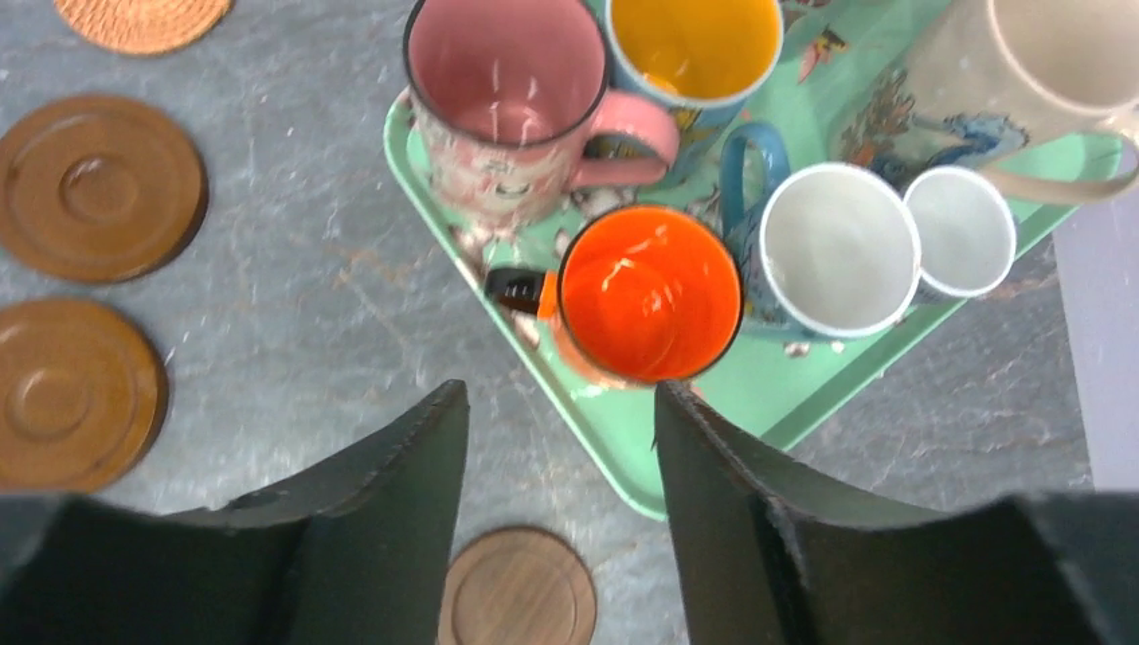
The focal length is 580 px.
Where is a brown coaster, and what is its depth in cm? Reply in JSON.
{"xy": [105, 191], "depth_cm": 32.4}
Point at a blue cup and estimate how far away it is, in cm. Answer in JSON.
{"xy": [824, 247], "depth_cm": 29.3}
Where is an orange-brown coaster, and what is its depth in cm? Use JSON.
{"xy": [144, 27], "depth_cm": 34.2}
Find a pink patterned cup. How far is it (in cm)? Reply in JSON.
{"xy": [516, 101], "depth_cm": 32.9}
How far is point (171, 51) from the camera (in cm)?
34.5
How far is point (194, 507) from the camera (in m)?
0.312
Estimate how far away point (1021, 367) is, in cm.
39.4
